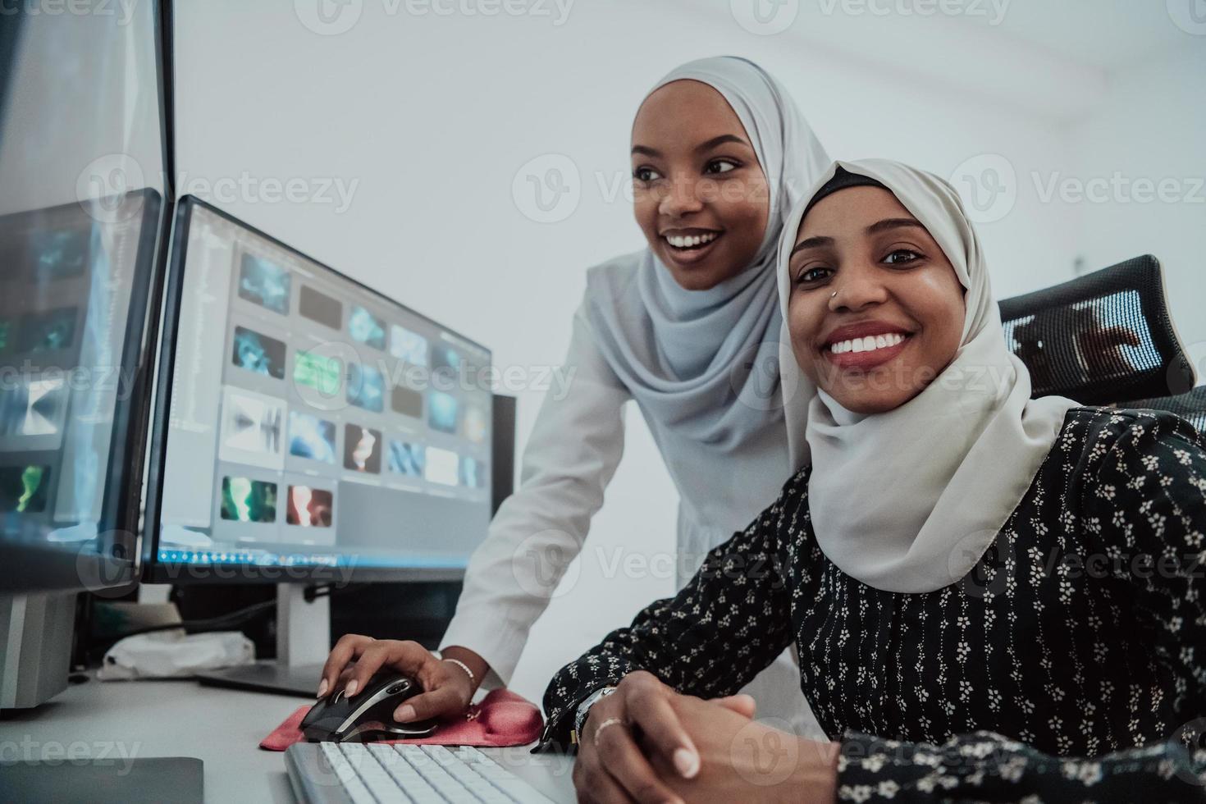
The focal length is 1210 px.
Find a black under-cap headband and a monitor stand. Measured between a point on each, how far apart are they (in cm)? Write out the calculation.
Black under-cap headband: pixel (842, 184), depth ≈ 105.8 cm
Monitor stand: pixel (290, 649), depth ≈ 137.1 cm
Gap across the image ≈ 73.4 cm
Depth gap = 137.1 - 105.8 = 31.3 cm
Total distance = √(gap across the image² + depth gap²) = √(73.4² + 31.3²) = 79.8 cm
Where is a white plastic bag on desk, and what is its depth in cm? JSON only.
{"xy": [175, 655], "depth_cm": 131.1}
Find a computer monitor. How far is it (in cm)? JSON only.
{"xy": [307, 428], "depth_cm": 131.4}
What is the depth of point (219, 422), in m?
1.204
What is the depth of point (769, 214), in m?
1.271
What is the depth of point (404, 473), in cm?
146.5
